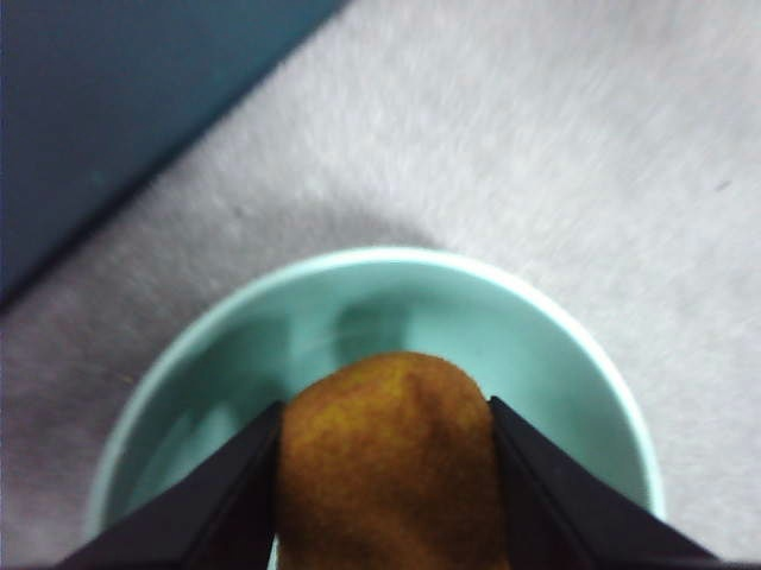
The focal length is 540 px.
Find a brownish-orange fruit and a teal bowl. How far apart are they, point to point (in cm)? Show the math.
Brownish-orange fruit: pixel (387, 483), depth ≈ 9.1 cm
Teal bowl: pixel (331, 309), depth ≈ 14.8 cm
Gap in the image plane ≈ 3.1 cm
Depth gap = 14.8 - 9.1 = 5.7 cm
Straight-line distance = sqrt(gap in the image plane^2 + depth gap^2) = sqrt(3.1^2 + 5.7^2) = 6.5 cm
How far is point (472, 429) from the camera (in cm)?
10.0
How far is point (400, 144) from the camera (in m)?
0.188
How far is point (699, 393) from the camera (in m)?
0.194
